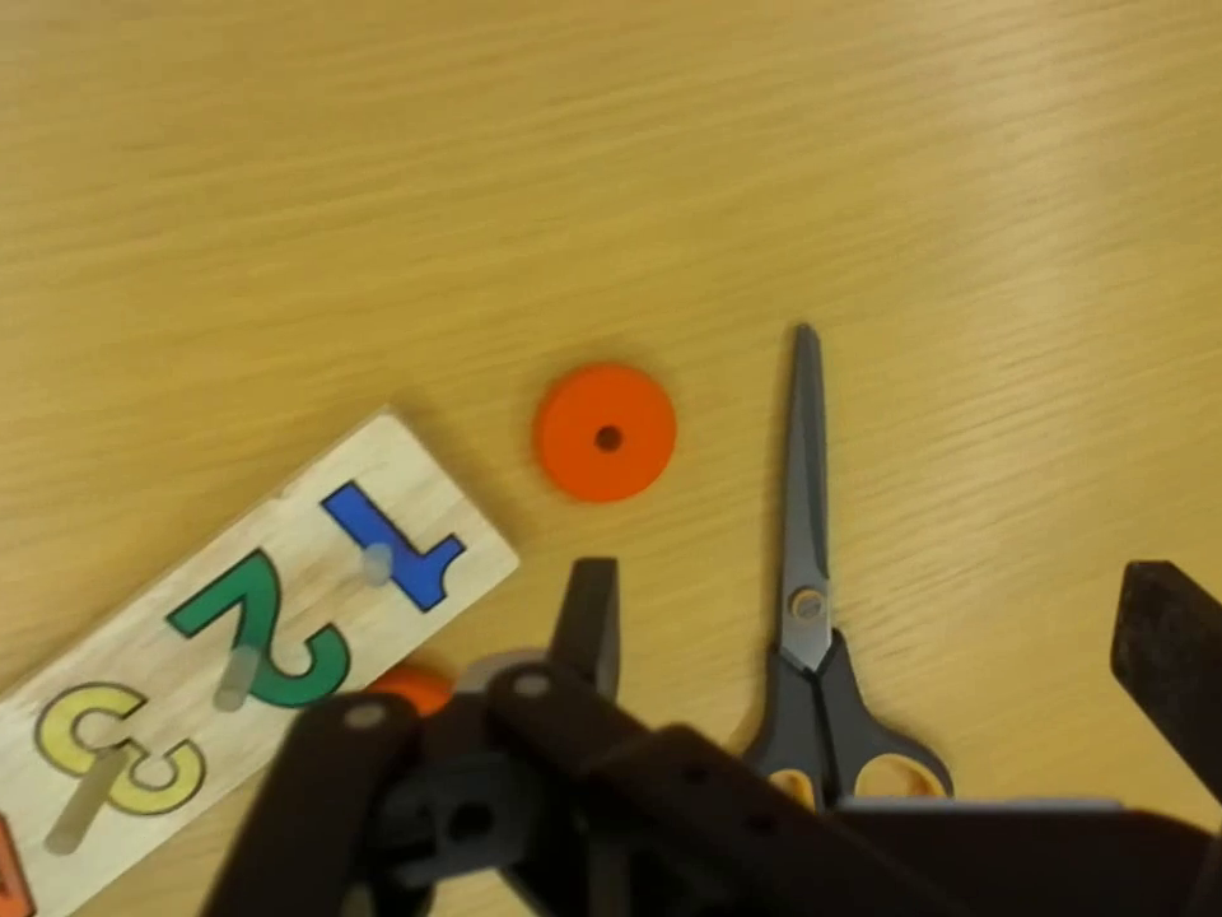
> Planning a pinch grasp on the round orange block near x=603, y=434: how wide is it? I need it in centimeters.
3.6 cm
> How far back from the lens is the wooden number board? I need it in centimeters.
23.4 cm
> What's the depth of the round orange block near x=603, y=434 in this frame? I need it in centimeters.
24.6 cm
